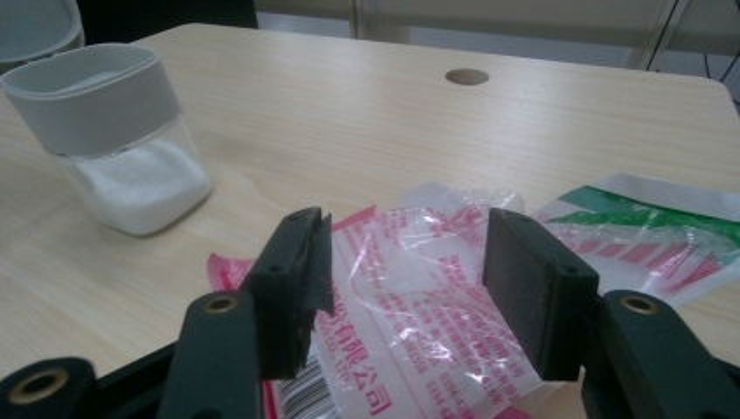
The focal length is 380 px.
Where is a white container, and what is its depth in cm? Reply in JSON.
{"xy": [93, 100], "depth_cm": 19.9}
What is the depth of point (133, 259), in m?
0.244
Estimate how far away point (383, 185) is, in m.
0.288
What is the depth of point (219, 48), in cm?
57.2
